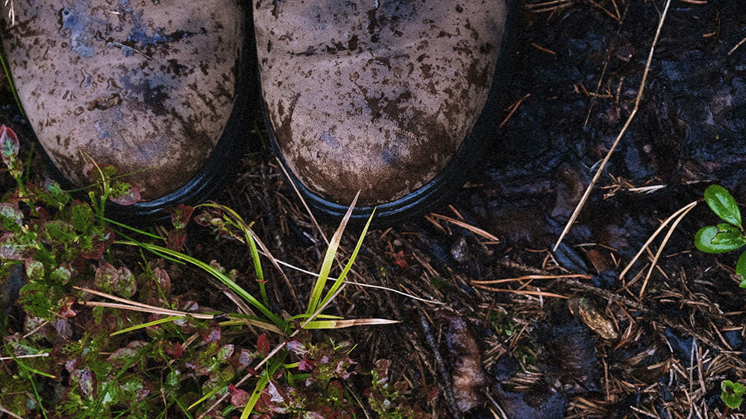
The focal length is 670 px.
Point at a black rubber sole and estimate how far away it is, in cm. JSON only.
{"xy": [212, 165], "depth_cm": 29.2}
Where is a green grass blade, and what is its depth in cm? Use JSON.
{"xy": [218, 276], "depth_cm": 28.4}
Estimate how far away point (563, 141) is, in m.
0.302
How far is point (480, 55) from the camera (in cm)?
27.5
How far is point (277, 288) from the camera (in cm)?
30.9
